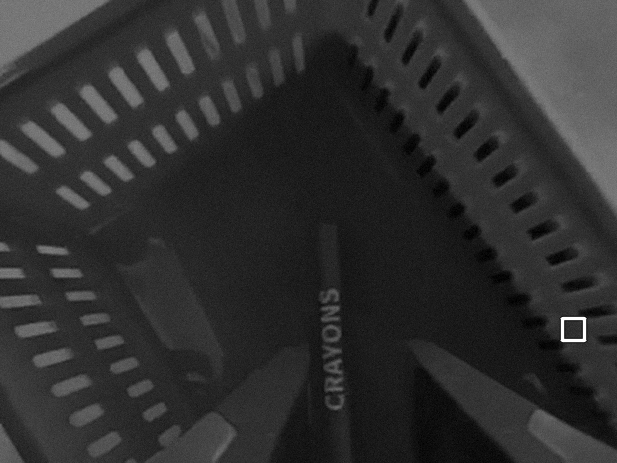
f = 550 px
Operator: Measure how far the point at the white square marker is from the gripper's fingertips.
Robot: 5.3 cm
